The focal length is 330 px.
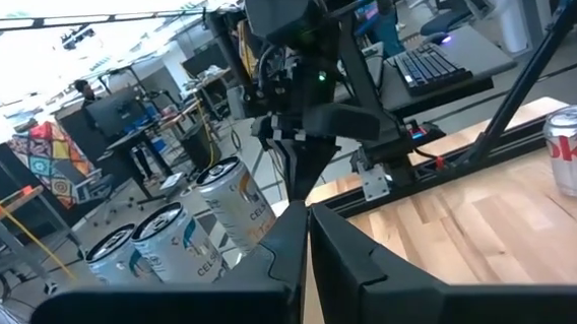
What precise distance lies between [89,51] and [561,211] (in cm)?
547.6

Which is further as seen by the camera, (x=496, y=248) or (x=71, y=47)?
(x=71, y=47)

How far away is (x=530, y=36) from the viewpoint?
2890 millimetres

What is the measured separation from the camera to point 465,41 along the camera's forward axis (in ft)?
3.66

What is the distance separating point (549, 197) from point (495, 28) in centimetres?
330.2

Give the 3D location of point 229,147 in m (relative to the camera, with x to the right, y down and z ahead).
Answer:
(-0.818, -0.196, 4.491)

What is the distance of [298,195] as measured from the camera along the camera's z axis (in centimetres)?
35.0

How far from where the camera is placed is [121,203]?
4496 mm

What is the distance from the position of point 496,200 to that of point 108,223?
445.9cm

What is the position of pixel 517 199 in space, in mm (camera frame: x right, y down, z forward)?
(363, 60, 530)

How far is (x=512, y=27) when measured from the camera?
297.0cm

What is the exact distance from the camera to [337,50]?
344 mm

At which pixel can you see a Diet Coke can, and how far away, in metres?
(575, 147), 0.444 metres

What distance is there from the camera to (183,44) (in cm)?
506.5

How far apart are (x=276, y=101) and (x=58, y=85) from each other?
5.32 m

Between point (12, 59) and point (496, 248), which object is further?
point (12, 59)

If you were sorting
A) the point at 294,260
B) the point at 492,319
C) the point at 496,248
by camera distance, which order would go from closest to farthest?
the point at 492,319 < the point at 294,260 < the point at 496,248

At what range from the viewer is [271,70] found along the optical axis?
0.33 m
